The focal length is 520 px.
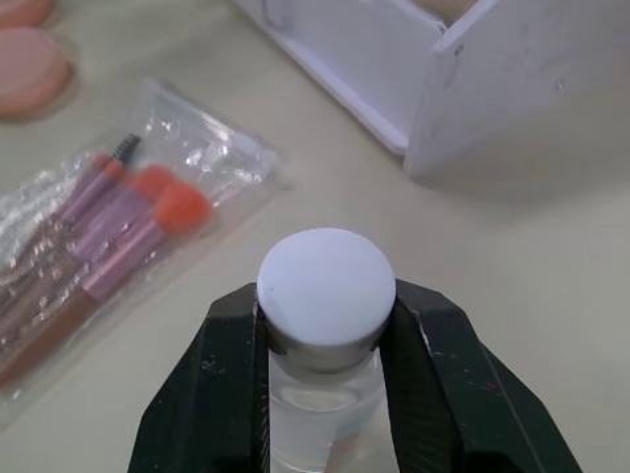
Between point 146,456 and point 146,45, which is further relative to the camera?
point 146,45

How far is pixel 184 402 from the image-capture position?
0.065 metres

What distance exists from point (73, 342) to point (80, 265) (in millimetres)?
32

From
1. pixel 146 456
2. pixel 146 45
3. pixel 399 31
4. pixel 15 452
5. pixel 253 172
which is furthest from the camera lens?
pixel 146 45

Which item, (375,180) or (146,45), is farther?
(146,45)

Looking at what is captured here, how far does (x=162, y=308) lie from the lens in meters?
0.198

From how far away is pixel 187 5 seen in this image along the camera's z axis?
30.5 cm

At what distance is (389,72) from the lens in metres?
0.215

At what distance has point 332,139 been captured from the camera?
0.805 feet

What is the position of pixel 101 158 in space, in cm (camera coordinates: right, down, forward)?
(-10.0, -3.7, 23.8)

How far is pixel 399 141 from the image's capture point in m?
0.228

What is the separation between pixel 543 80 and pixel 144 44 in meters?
0.204

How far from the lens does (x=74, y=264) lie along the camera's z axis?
0.204m

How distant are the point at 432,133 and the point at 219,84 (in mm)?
116

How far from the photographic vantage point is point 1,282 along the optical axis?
0.202 metres

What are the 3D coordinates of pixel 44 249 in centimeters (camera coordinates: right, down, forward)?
(-11.4, 0.5, 21.0)

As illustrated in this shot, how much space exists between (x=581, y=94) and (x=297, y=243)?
0.224m

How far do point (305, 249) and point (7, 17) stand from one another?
29.5 cm

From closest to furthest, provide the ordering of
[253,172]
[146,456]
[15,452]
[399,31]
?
[146,456]
[15,452]
[399,31]
[253,172]

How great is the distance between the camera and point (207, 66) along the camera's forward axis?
27.4 cm

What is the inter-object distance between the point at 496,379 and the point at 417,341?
1.2cm

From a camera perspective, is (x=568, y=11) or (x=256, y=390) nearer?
(x=256, y=390)

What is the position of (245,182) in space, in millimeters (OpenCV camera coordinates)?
(-31, -24, 231)
